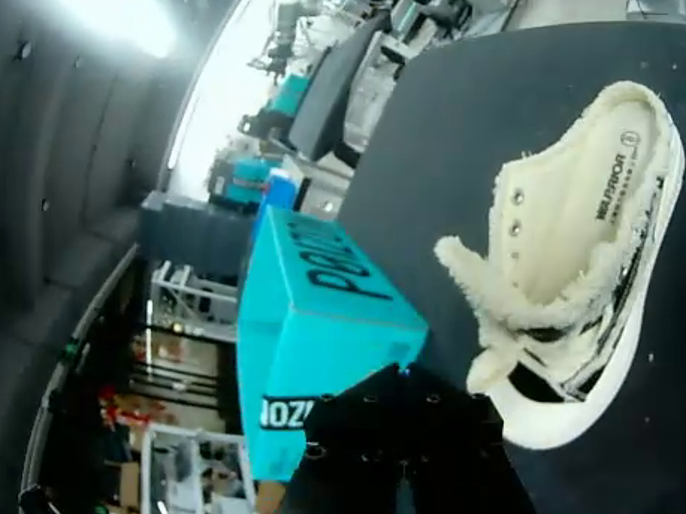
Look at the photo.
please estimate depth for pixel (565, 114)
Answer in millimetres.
Roughly 218 millimetres.

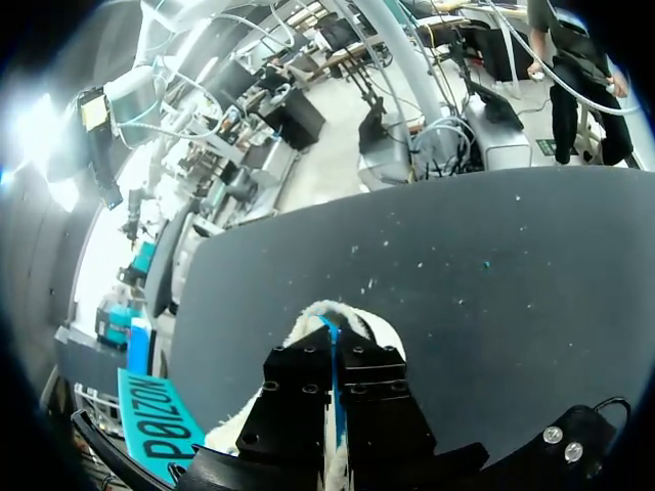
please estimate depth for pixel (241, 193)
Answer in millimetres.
Roughly 2038 millimetres.

